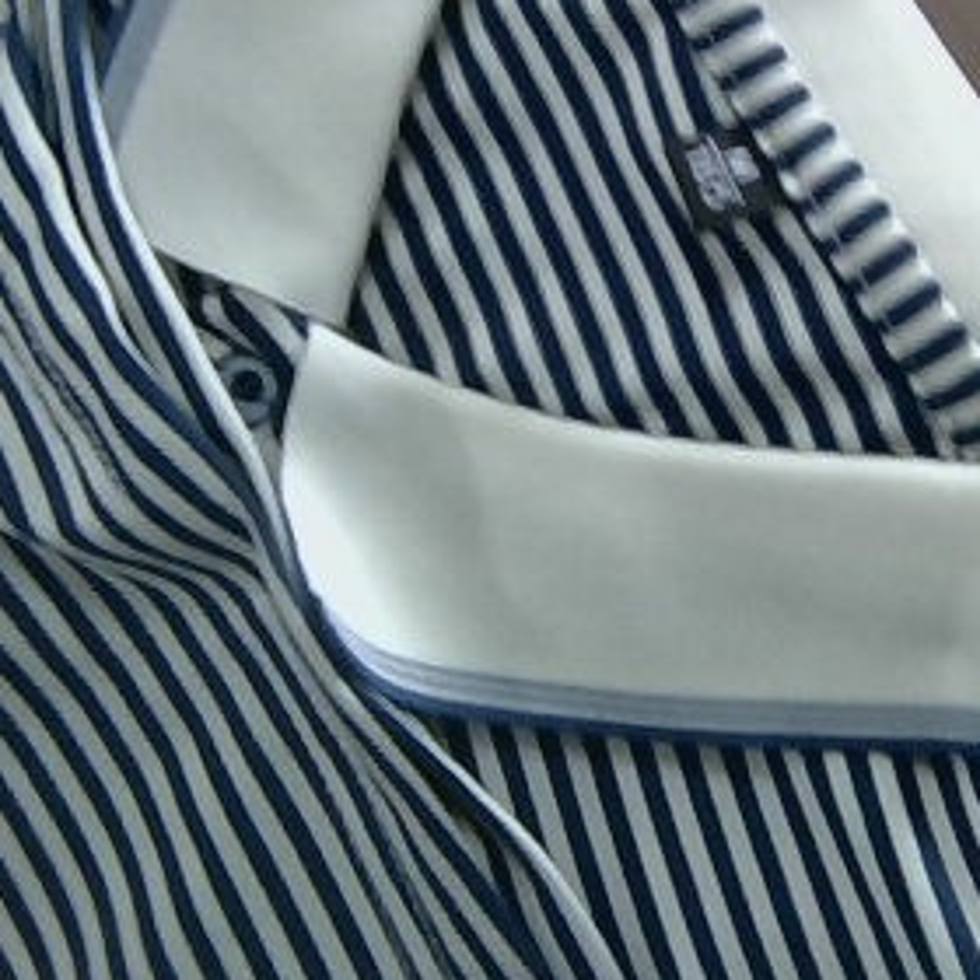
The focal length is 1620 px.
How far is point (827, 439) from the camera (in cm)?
22.6
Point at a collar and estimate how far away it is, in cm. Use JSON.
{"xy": [512, 561], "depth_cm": 22.8}
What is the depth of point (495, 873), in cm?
22.4
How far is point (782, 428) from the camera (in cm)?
22.7
